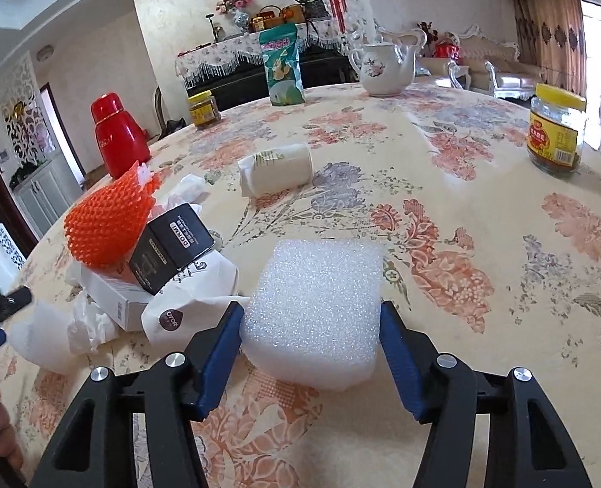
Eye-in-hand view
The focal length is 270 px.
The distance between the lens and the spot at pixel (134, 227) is 0.2 m.
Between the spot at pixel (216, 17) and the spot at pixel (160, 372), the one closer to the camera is the spot at pixel (160, 372).
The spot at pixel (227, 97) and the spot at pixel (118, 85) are 2.3 m apart.
